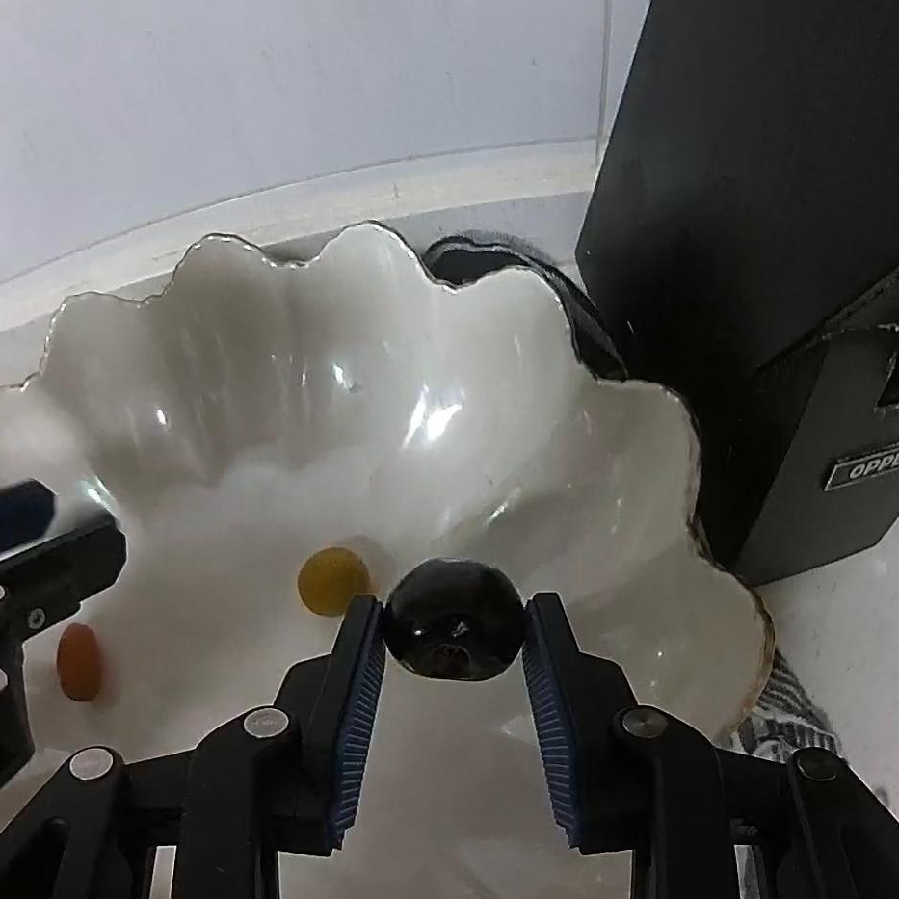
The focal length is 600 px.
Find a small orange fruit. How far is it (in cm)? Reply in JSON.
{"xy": [78, 659], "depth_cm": 17.5}
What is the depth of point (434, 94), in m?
0.214
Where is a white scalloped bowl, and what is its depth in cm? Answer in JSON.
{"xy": [367, 240], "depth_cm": 19.8}
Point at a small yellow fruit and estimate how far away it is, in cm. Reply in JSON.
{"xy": [332, 577], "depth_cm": 18.1}
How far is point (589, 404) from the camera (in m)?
0.169
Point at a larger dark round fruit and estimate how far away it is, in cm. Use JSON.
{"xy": [453, 635], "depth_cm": 11.0}
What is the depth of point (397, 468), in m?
0.209
